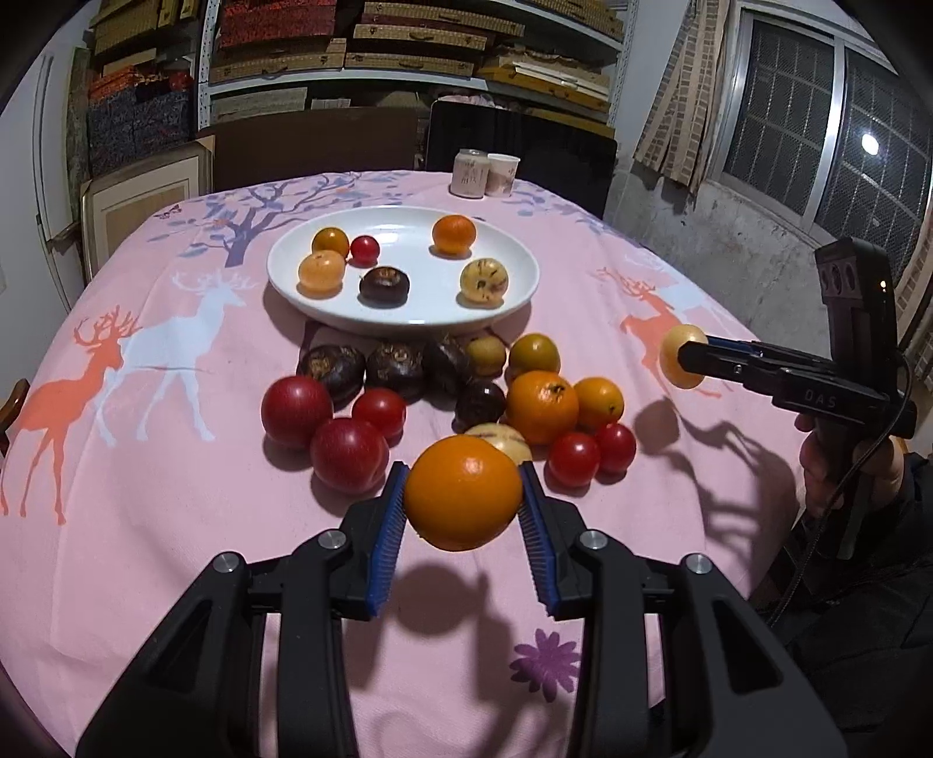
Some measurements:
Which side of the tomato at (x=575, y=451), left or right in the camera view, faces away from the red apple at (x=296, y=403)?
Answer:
Right.
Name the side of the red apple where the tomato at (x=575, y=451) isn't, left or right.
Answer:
Left.
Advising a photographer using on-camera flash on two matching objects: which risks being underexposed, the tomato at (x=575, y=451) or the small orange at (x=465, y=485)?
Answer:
The tomato.
